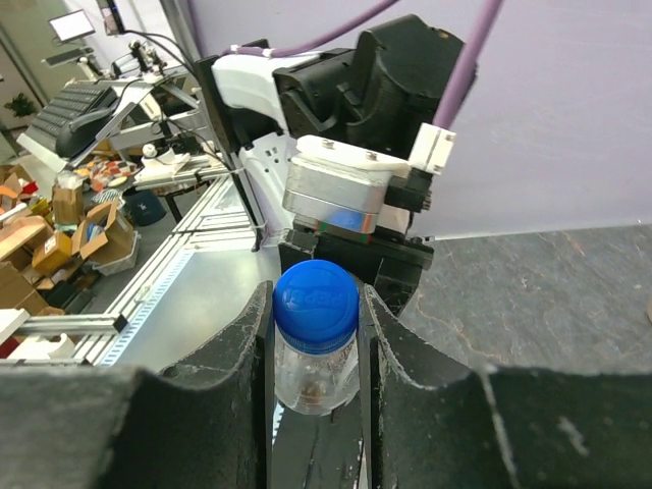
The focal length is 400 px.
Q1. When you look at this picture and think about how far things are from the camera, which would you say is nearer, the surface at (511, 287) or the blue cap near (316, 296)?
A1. blue cap near (316, 296)

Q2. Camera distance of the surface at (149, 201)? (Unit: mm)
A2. 2970

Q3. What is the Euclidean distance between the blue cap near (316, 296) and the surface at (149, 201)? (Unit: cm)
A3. 314.8

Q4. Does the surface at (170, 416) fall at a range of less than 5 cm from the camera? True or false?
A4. True

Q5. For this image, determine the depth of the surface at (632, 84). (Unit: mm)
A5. 616

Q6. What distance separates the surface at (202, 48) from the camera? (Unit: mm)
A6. 719

